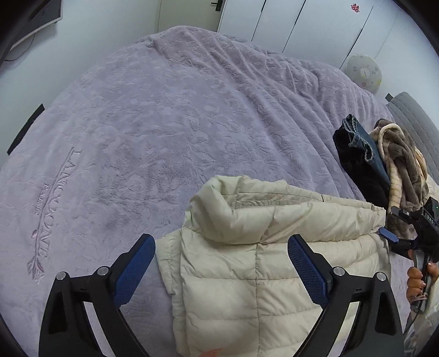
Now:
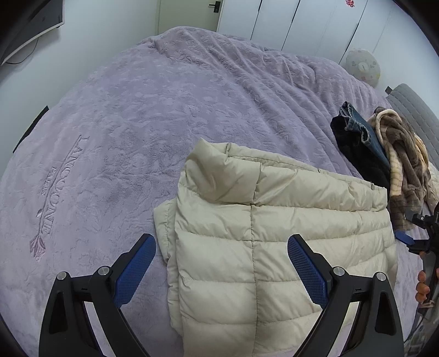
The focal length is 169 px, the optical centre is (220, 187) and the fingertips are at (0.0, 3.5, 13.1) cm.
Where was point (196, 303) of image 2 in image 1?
[203, 336]
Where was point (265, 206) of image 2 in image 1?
[271, 245]
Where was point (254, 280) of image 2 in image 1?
[257, 315]
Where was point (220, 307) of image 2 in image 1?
[225, 340]
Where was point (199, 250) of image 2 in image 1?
[206, 294]
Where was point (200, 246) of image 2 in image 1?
[207, 290]
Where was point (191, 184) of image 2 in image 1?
[196, 226]
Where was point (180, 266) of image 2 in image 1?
[187, 308]
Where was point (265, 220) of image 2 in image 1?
[270, 260]
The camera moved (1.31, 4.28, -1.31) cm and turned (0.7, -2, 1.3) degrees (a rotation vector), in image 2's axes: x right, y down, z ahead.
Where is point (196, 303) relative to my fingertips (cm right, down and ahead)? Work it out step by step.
Match in image 1: (203, 336)
Lens distortion: too large to triangulate
Depth: about 13.6 cm
Right of the camera: about -2.4 cm
Down from the camera: about 11.3 cm
From the fingertips = (right, down, depth) - fingertips = (-2.4, 11.3, 13.6) - (0.0, 3.5, 13.1) = (-2.4, 7.8, 0.5) cm
Between the fingers? no
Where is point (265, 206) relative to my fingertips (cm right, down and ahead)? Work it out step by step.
Match in image 1: (271, 245)
Lens distortion: small
Corrected for the turn = (271, 245) rotated by (-0.7, 2, -1.3) degrees = (279, 247)
Disparity in y = 247 - 206 = 41 px
Pixels from centre = 247 - 187 = 60 px
Depth = (focal length * move down - pixels from centre * move ahead) / disparity = (169 * 4.28 - 60 * (-1.31)) / 41 = (723.32 - (-78.6)) / 41 = 801.92 / 41 = 19.6 cm
Right of the camera = (x - centre x) * depth / focal length = (265 - 220) * 19.6 / 169 = 5.2 cm
Down from the camera = (y - centre y) * depth / focal length = (206 - 187) * 19.6 / 169 = 2.2 cm
From the fingertips = (right, down, depth) - fingertips = (5.2, 2.2, 19.6) - (0.0, 3.5, 13.1) = (5.2, -1.3, 6.5) cm
Between the fingers? no
